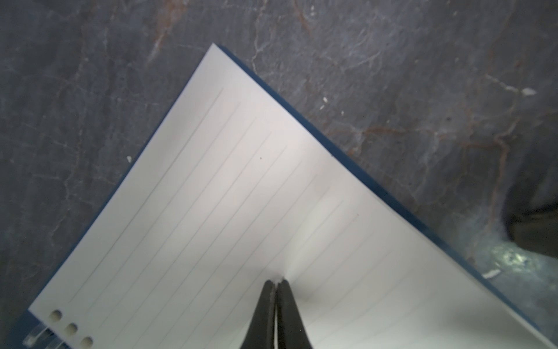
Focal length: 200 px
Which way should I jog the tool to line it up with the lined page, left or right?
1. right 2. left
2
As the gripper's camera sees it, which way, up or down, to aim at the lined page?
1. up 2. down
1
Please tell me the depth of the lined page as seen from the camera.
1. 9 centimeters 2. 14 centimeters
1
